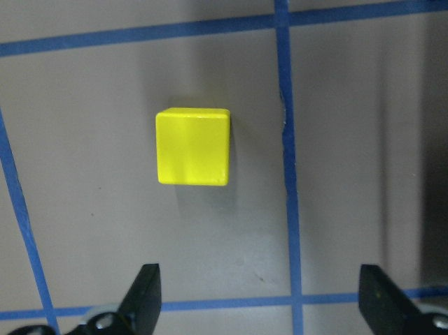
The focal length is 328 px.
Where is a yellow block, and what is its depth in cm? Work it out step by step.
Location: (193, 147)
Endpoints: (156, 147), (230, 147)
Apparent size = 230 - 156 = 74 px
True size ≈ 5.1 cm
Distance from the camera = focal length * true size / apparent size = 328 * 5.1 / 74 = 22.6 cm
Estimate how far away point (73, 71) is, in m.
0.261
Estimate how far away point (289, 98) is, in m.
0.263
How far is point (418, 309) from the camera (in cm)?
10.3
